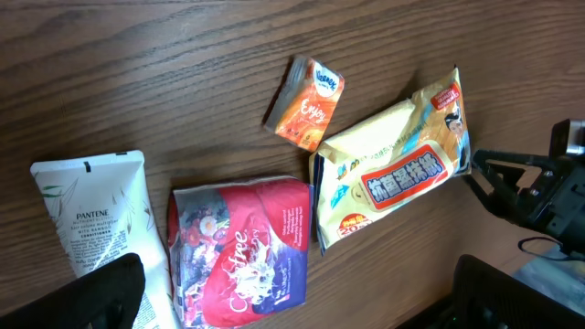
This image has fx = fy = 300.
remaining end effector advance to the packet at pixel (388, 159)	9.0 in
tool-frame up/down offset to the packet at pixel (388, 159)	down: 2.6 in
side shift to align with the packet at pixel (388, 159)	right: 4.2 in
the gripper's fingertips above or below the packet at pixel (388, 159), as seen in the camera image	below
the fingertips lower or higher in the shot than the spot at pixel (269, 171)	lower
